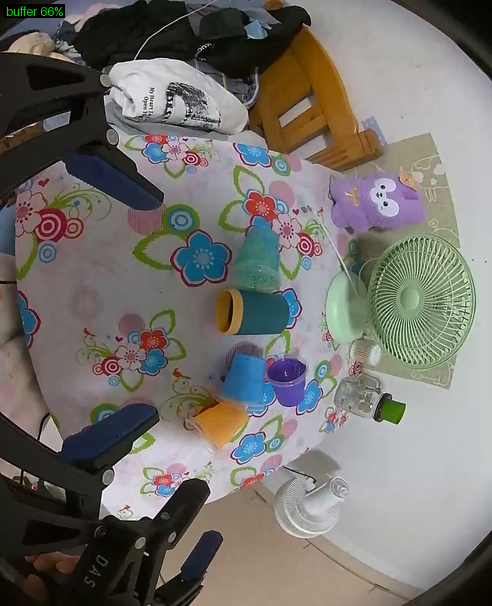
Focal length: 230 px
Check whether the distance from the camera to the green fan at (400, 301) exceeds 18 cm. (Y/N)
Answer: Y
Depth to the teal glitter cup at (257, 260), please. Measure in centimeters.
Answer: Close to 31.7 cm.
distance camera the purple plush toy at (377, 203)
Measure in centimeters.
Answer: About 38.1 cm from the camera.
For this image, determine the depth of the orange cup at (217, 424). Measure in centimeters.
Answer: 31.1 cm.
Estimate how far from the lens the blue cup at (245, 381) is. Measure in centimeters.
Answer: 32.7 cm or so.
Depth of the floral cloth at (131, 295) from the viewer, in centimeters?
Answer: I'd say 29.9 cm.
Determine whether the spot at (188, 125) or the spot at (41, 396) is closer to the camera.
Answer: That would be the spot at (41, 396).
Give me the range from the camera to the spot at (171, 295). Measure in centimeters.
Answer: Close to 32.6 cm.
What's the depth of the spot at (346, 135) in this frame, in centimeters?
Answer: That's 41.5 cm.
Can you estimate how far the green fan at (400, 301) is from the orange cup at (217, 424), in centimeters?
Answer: 33.6 cm or so.
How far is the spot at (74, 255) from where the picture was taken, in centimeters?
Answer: It's 25.8 cm away.
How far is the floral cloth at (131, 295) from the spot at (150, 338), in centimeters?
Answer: roughly 6.6 cm
